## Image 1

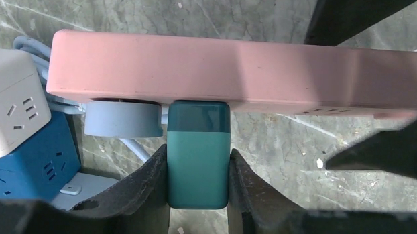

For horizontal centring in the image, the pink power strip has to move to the left.
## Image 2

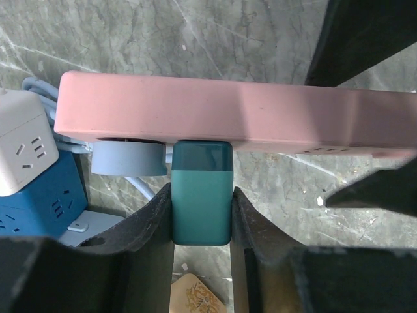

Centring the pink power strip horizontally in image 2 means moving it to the left.
